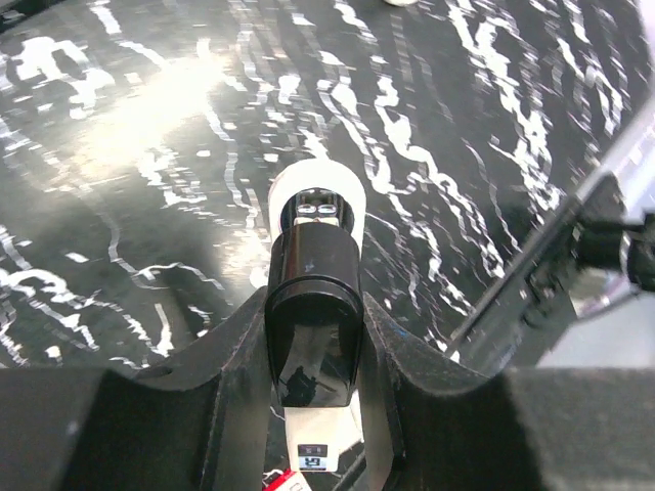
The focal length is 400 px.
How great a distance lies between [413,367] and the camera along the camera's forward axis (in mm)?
76

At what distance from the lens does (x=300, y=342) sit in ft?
0.371

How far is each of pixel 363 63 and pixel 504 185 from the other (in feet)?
0.663

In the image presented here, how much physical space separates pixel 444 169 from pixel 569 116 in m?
0.204

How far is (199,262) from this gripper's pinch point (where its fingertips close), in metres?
0.153

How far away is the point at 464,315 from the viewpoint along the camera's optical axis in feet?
1.356

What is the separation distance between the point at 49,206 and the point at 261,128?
14.3 centimetres

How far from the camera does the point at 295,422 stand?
15.5 cm

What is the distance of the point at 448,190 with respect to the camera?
1.251 ft

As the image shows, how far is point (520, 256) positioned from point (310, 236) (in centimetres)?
40.0

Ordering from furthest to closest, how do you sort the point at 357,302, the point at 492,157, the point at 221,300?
the point at 492,157 > the point at 221,300 > the point at 357,302

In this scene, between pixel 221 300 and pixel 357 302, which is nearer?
pixel 357 302

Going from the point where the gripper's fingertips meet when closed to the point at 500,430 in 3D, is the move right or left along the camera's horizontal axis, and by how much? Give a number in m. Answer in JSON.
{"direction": "right", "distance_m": 0.018}

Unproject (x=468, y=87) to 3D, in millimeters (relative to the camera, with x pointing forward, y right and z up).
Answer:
(377, 140, 153)

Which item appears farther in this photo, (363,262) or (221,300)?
(363,262)

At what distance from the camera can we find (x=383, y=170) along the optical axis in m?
0.343

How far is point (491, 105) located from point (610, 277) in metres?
0.324

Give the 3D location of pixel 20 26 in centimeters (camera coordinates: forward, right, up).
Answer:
(21.7, -16.4, 12.2)

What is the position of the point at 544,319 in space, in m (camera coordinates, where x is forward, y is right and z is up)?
(0.481, 0.272, -0.086)

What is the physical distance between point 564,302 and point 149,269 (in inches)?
18.88

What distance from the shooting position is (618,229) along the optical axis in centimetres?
43.9

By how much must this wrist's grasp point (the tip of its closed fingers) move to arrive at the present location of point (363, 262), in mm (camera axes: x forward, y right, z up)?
(195, 39, 7)

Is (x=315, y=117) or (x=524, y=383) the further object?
(x=315, y=117)

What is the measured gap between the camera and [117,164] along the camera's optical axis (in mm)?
247

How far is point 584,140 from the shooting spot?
0.476 meters

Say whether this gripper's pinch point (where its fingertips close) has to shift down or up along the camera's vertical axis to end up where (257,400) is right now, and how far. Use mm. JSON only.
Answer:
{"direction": "down", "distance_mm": 18}

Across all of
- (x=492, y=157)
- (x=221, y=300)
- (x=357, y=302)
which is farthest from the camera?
(x=492, y=157)
